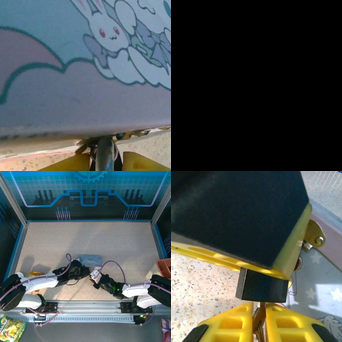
Input: What's the z-distance of the tin @ 27,23 from the camera (inches)?
Output: 2.0 inches
Input: What's the z-distance of the surface at 95,14 from the camera (inches)?
Output: 2.6 inches
Input: What's the z-distance of the surface at 123,76 from the camera (inches)?
Output: 2.6 inches
